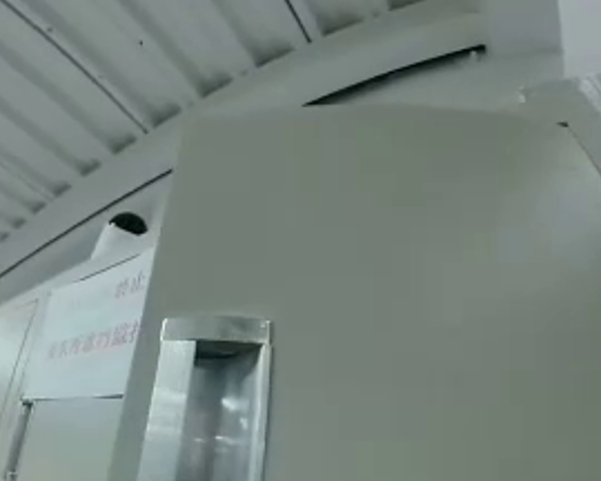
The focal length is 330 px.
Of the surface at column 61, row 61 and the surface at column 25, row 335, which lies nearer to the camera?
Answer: The surface at column 25, row 335.
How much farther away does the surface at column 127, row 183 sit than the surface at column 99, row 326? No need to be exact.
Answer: 105 centimetres.
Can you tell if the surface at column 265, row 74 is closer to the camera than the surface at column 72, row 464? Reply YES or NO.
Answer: NO.
